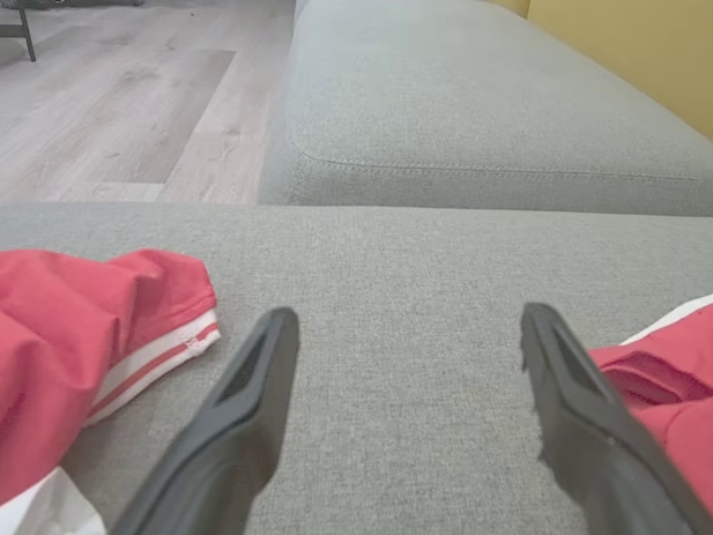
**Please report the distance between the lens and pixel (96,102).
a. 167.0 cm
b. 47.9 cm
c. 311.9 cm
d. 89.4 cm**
a

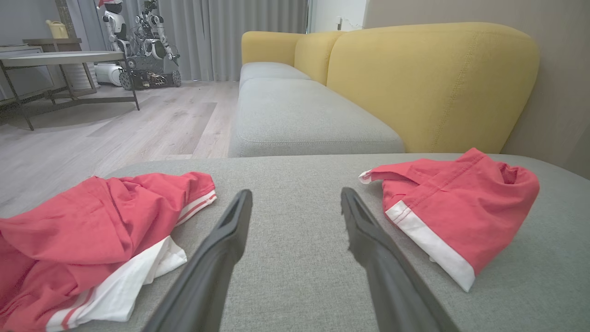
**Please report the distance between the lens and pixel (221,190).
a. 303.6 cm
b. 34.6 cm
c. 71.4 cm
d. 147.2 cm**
b

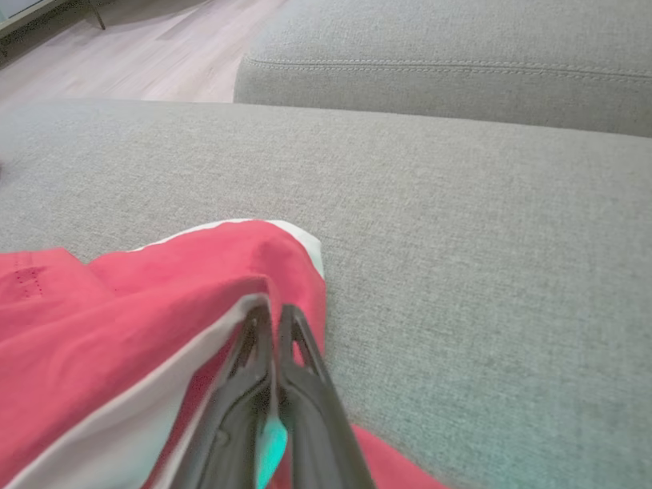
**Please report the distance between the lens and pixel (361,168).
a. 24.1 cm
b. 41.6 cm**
a

